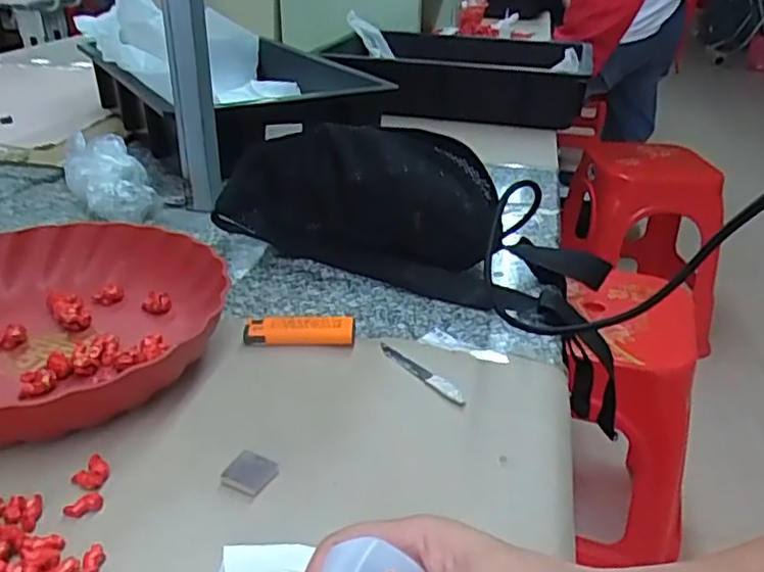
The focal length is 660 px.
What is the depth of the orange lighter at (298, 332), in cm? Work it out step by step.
Edges: (244, 330), (355, 330)
Physical size across the line of sight: about 8.1 cm
Apparent size = 355 - 244 = 111 px
Depth = focal length * physical size / apparent size = 660 * 8.1 / 111 = 48.2 cm
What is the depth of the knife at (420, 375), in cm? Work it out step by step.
Edges: (380, 343), (466, 403)
Physical size across the line of sight: about 7.0 cm
Apparent size = sqrt((466 - 380)^2 + (403 - 343)^2) = 105 px
Depth = focal length * physical size / apparent size = 660 * 7.0 / 105 = 44.0 cm
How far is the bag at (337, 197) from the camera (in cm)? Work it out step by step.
Edges: (234, 170), (495, 210)
Physical size across the line of sight: about 23.2 cm
Apparent size = sqrt((495 - 234)^2 + (210 - 170)^2) = 264 px
Depth = focal length * physical size / apparent size = 660 * 23.2 / 264 = 58.0 cm
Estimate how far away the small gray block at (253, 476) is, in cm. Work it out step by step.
Edges: (229, 463), (270, 482)
Physical size across the line of sight: about 2.5 cm
Apparent size = sqrt((270 - 229)^2 + (482 - 463)^2) = 45 px
Depth = focal length * physical size / apparent size = 660 * 2.5 / 45 = 36.7 cm
